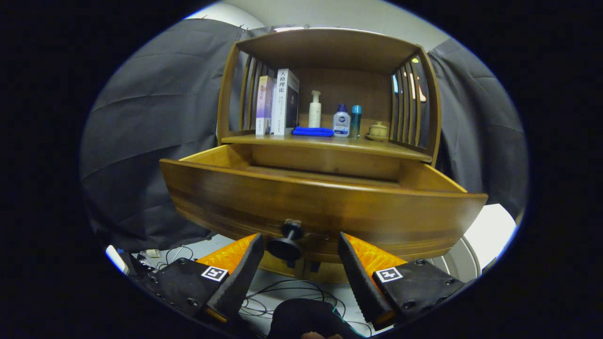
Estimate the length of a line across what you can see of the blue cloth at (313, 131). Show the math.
True size ≈ 12.6 cm
Endpoints: (293, 130), (333, 132)
Size in the image = sqrt((333 - 293)^2 + (132 - 130)^2) = 40 px
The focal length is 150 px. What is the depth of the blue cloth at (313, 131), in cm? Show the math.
Depth = focal length * true size / size in the image = 150 * 12.6 / 40 = 47.2 cm
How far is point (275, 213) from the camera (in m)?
0.15
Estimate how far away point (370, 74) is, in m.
0.47
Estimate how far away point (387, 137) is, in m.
0.47
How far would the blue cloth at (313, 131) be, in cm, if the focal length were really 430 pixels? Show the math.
Depth = focal length * true size / size in the image = 430 * 12.6 / 40 = 135.4 cm
